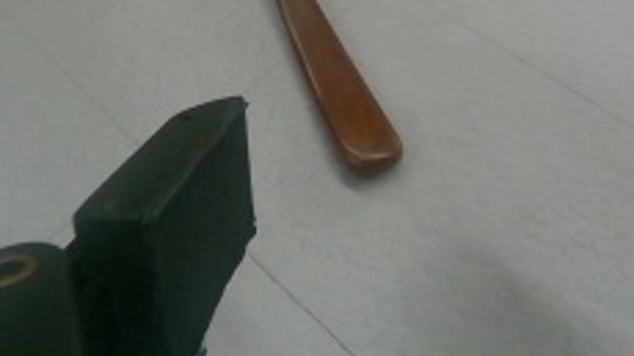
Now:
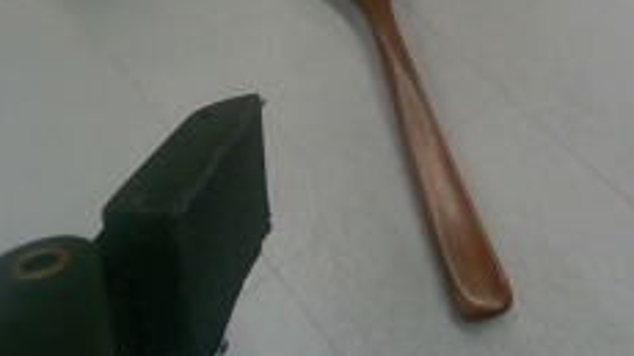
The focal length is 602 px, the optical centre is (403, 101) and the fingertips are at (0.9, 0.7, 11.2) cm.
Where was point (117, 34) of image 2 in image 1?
out of view
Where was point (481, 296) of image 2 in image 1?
[366, 150]
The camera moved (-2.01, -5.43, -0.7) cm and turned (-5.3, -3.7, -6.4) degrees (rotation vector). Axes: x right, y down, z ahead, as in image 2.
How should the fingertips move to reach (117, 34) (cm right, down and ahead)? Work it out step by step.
Match in image 1: out of view, so can't triangulate
Depth by eye ≈ 21.3 cm
Right of the camera = (x - centre x) * depth / focal length = (117 - 403) * 21.3 / 602 = -10.1 cm
Down from the camera = (y - centre y) * depth / focal length = (34 - 101) * 21.3 / 602 = -2.4 cm
From the fingertips = (right, down, depth) - fingertips = (-10.1, -2.4, 21.3) - (0.9, 0.7, 11.2) = (-11.0, -3.1, 10.1) cm
If I closed now, would that point be between the fingertips? no
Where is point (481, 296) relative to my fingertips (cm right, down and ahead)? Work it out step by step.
Match in image 1: (366, 150)
Lens distortion: small
Without the rotation = (366, 150) rotated by (5.3, 3.7, 6.4) degrees = (403, 92)
Parallax in y = 92 - 296 = -204 px
Pixels from centre = 92 - 101 = -9 px
Depth = (focal length * move down - pixels from centre * move ahead) / parallax = (602 * (-5.43) - (-9) * (-0.7)) / (-204) = (-3268.86 - 6.3) / (-204) = -3275.16 / (-204) = 16.1 cm
Right of the camera = (x - centre x) * depth / focal length = (481 - 403) * 16.1 / 602 = 2.1 cm
Down from the camera = (y - centre y) * depth / focal length = (296 - 101) * 16.1 / 602 = 5.2 cm
From the fingertips = (right, down, depth) - fingertips = (2.1, 5.2, 16.1) - (0.9, 0.7, 11.2) = (1.2, 4.5, 4.9) cm
If I closed now, would that point be between the fingertips? no
